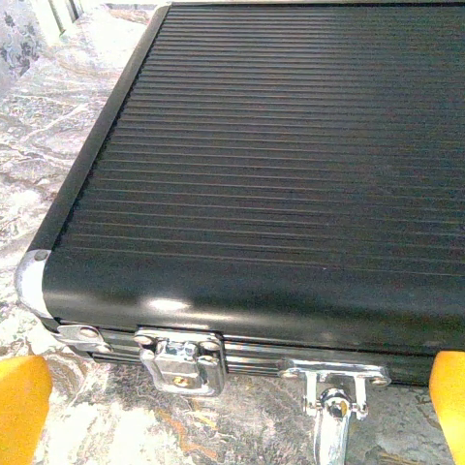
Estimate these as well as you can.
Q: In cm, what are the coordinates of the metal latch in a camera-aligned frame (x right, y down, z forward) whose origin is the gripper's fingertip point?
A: (-1.7, 0.4, 2.2)
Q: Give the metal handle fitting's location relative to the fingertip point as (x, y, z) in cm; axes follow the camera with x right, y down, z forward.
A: (2.9, 1.6, 2.0)
